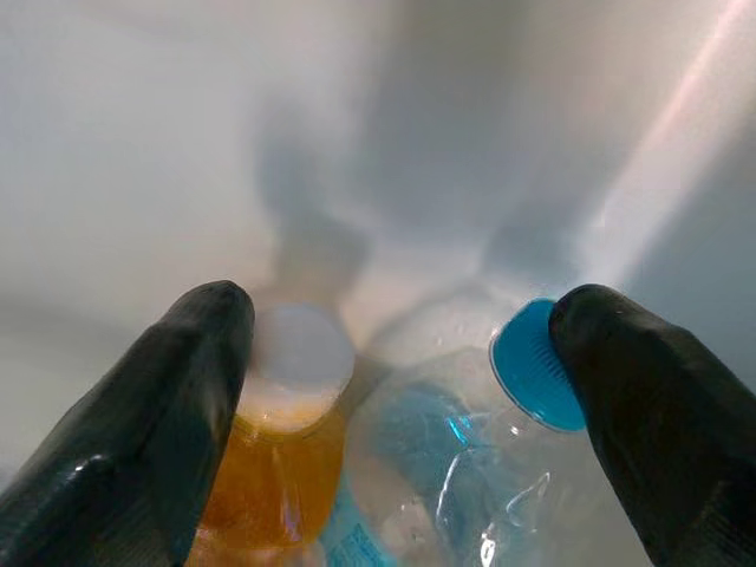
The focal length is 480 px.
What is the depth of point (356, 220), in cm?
12.9
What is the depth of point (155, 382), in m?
0.06
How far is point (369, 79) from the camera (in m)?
0.10
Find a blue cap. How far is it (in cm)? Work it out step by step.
Position in the image: (532, 360)
Edge pixels: (518, 312), (546, 426)
Size in the image = √((546 - 518)² + (426 - 312)²) = 117 px
Real size ≈ 2.4 cm
Depth = focal length × real size / size in the image = 480 × 2.4 / 117 = 9.8 cm
